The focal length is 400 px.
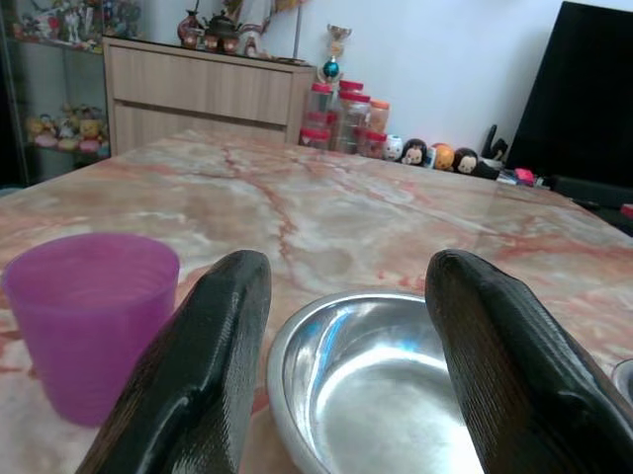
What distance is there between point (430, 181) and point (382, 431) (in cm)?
67.0

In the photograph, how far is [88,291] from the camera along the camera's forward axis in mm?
198

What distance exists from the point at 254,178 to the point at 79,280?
0.48 meters

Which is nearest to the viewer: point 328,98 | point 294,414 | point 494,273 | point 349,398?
point 494,273

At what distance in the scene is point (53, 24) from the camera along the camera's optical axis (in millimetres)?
1503

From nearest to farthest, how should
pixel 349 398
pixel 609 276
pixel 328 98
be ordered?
pixel 349 398 < pixel 609 276 < pixel 328 98

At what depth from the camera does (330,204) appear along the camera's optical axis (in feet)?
1.95

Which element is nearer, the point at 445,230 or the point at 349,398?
the point at 349,398

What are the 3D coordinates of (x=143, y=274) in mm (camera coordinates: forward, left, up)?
(212, 93, -19)

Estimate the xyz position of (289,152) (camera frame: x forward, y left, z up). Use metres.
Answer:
(0.870, 0.068, 0.185)

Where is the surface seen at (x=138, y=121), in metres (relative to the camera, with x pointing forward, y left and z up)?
(1.270, 0.578, 0.369)

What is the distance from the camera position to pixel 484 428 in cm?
7.2

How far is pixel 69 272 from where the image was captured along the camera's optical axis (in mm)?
202

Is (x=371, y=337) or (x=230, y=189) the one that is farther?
(x=230, y=189)

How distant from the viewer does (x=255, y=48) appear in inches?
54.82

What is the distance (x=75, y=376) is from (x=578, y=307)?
44.6 centimetres

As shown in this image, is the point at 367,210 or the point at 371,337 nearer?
the point at 371,337

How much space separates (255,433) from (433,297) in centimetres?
16.1

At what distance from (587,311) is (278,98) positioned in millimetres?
1012

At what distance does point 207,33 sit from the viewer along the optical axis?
120.5cm

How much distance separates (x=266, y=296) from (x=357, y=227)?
431 mm

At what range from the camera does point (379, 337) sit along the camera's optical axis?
27.8cm

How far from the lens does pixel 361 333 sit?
0.27 metres
